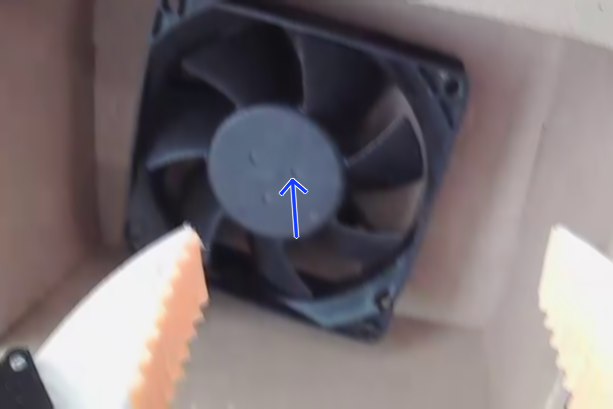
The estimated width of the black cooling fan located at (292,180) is 3.8 inches.
